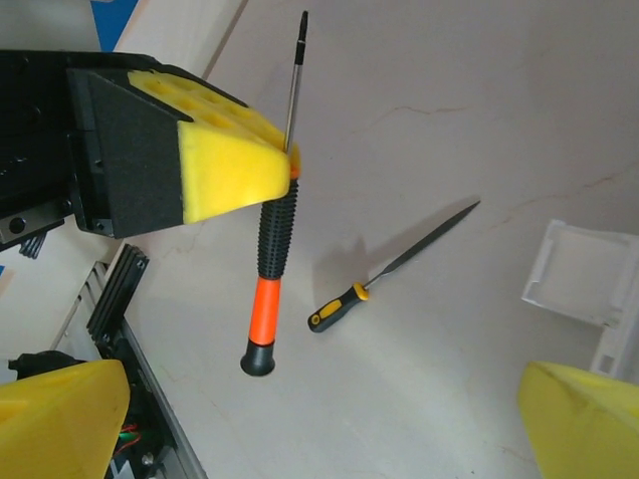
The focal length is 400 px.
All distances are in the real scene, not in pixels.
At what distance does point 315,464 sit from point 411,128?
298mm

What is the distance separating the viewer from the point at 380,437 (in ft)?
0.95

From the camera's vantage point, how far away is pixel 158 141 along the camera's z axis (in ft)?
0.41

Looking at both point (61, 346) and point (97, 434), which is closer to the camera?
point (97, 434)

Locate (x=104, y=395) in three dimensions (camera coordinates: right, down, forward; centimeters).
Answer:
(-4.7, 3.4, 8.5)

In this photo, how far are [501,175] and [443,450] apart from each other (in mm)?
197

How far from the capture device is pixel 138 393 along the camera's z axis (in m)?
0.49

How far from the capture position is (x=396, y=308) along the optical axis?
313mm

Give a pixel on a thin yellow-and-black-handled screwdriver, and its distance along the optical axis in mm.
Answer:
[385, 272], 326 mm

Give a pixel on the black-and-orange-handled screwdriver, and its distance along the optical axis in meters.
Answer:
(271, 262), 0.158 meters

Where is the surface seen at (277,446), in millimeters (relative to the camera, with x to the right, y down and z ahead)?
(-37, 183, 347)

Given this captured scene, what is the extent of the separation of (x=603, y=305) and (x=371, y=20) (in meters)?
0.37

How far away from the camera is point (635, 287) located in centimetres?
16.6

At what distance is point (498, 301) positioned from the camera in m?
0.27

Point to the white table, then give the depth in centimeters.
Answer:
(450, 120), 33.2 centimeters

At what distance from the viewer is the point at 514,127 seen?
0.29 metres

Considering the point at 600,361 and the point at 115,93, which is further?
the point at 600,361

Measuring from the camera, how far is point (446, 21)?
0.37 metres

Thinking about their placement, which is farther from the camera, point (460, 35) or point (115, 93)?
point (460, 35)

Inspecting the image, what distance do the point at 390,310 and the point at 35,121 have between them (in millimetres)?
259
